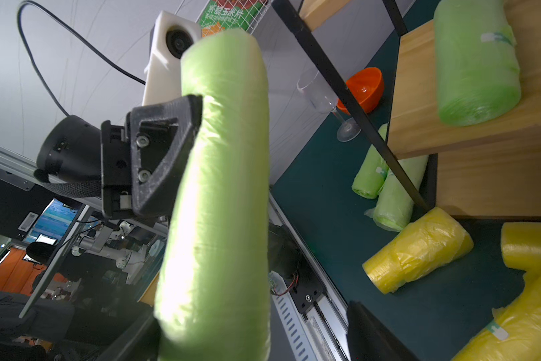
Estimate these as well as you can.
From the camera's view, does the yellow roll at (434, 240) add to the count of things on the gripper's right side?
yes
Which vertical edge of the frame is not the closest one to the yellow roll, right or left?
left
